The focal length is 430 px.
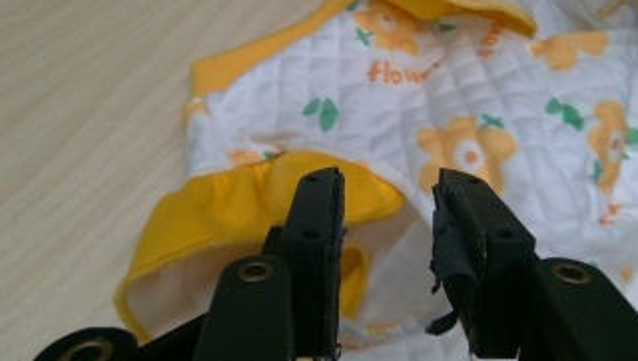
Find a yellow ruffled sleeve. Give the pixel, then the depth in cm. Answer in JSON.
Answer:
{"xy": [210, 218], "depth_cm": 10.9}

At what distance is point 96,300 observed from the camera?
14.9 cm

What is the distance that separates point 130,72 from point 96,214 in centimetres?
6.3

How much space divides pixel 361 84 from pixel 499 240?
0.098 m

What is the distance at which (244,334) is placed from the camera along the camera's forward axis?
0.058m

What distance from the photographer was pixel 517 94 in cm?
13.7

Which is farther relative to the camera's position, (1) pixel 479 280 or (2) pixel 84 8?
(2) pixel 84 8

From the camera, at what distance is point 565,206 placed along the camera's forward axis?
104 millimetres

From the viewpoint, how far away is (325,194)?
0.091 meters

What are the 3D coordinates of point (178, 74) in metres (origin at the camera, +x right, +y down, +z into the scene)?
(-0.059, -0.045, 0.188)

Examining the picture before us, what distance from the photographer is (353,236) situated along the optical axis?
0.125 meters

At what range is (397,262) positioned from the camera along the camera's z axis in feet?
0.393

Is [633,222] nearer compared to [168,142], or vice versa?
[633,222]

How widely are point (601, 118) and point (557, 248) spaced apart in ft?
0.185

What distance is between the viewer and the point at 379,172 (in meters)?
0.123

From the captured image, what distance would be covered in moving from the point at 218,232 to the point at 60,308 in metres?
0.081

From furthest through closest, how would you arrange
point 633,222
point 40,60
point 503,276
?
point 40,60, point 633,222, point 503,276

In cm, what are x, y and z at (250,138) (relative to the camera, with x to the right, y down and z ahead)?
(-2.4, -1.5, 15.4)
